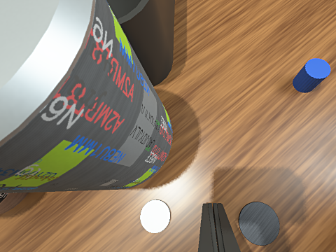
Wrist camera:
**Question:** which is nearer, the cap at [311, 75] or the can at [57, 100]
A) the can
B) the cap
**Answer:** A

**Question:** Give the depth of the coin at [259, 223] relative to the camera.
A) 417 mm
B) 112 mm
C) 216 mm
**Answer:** B

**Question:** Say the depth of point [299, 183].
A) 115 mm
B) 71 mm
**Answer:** A

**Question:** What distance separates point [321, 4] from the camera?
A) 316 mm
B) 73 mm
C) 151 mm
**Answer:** C

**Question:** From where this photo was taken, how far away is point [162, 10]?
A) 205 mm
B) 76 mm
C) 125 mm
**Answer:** C

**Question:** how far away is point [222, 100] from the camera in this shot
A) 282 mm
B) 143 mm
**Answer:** B

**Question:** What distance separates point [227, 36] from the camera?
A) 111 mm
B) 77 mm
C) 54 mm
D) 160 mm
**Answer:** D

